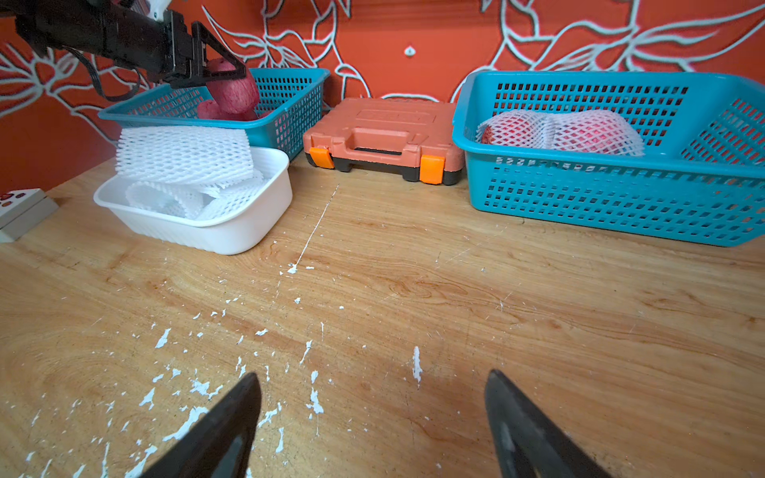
Aligning the claw with the orange tool case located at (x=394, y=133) in the end effector's frame takes 0.029 metres to the right and 0.028 metres up.
With respect to the gripper tips, the lateral displacement of the white tray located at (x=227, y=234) is 0.176 metres to the left.
Measured along the approach axis, the fingertips are short of the orange tool case by 0.393 metres.
